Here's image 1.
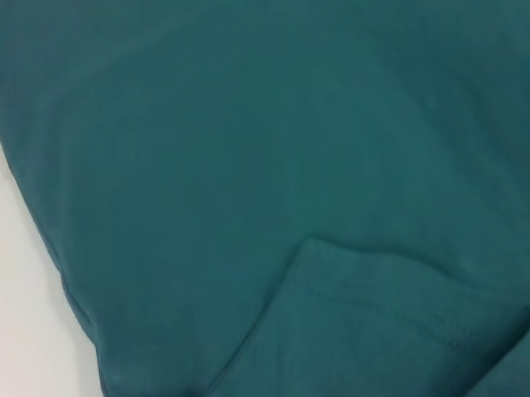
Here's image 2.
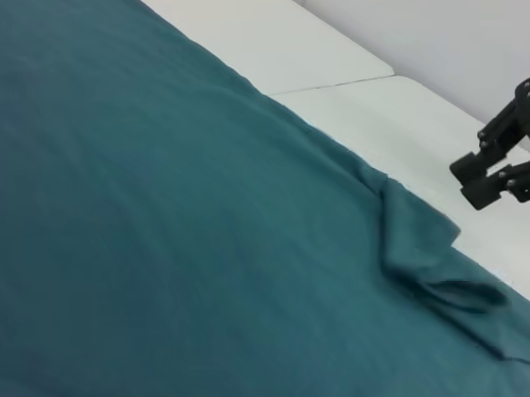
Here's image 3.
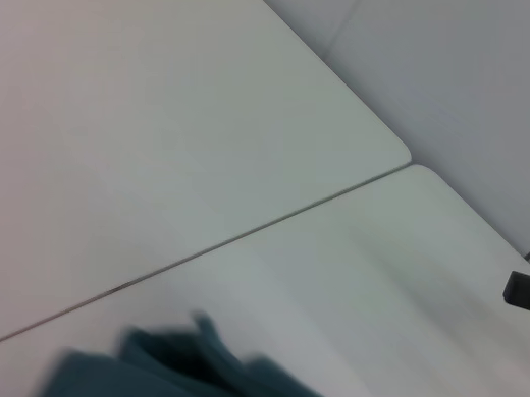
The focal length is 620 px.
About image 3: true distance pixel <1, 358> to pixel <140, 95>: 0.32 m
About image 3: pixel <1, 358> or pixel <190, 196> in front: pixel <1, 358>
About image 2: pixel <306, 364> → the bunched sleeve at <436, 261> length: 0.17 m
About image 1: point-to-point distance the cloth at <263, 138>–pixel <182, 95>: 0.05 m
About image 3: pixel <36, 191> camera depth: 0.50 m
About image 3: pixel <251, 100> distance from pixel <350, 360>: 0.34 m
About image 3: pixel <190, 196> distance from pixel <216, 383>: 0.19 m
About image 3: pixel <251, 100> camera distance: 0.73 m
